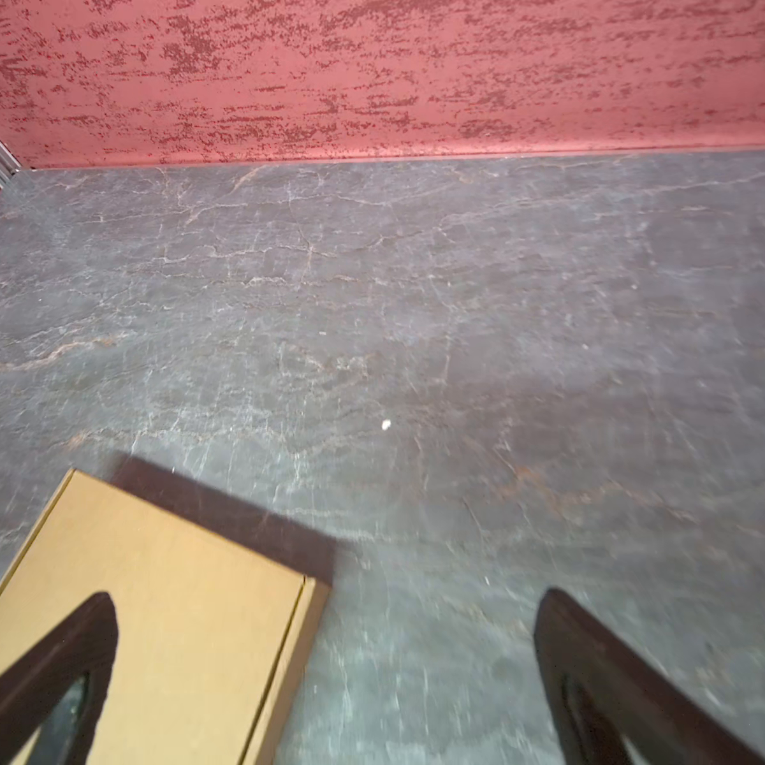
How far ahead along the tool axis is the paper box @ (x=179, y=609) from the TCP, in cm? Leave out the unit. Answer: 10.3
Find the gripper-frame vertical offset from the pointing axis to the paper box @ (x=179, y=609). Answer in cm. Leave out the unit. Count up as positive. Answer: -13.9
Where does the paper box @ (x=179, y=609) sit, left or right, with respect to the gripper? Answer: left
